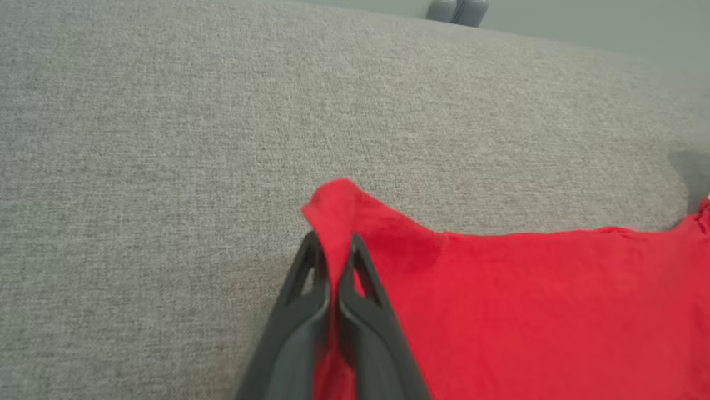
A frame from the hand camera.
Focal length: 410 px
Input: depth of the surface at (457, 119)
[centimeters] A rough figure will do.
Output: Maybe 22 centimeters.
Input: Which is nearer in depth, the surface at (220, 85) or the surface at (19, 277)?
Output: The surface at (19, 277), by the look of it.
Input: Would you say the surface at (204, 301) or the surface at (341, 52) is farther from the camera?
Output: Looks like the surface at (341, 52).
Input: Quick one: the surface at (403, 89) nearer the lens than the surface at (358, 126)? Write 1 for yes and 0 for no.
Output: 0
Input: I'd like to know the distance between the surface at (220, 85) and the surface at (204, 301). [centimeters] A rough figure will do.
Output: Straight line: 11 centimeters.
